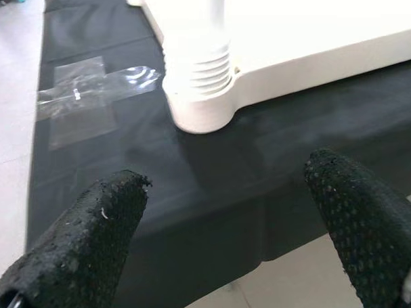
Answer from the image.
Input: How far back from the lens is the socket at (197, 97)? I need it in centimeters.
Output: about 19.4 cm
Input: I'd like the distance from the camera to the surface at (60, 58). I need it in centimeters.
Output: about 34.6 cm
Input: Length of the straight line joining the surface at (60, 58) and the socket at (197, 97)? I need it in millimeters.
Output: about 245 mm
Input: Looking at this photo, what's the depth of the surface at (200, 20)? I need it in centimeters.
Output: about 16.3 cm
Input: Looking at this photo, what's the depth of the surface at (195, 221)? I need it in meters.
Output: about 0.180 m
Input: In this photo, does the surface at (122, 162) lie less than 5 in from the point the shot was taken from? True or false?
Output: false
